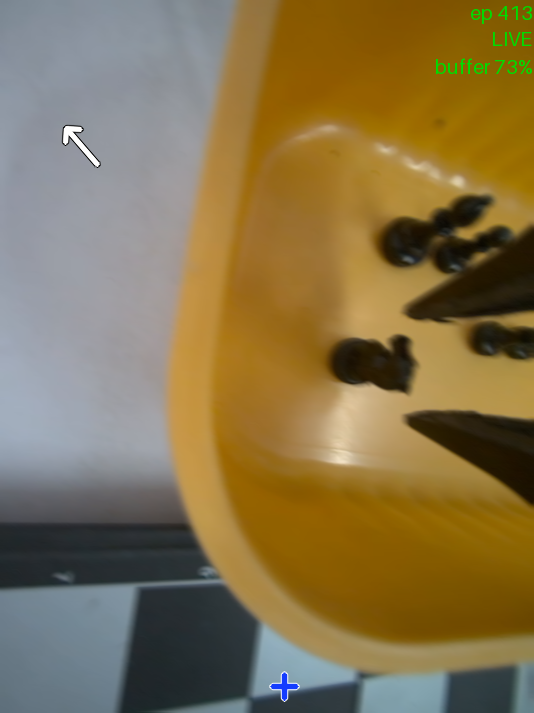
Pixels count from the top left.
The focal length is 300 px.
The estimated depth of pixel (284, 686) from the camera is nine centimetres.
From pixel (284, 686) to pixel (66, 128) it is nineteen centimetres.
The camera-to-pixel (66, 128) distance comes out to ten centimetres.
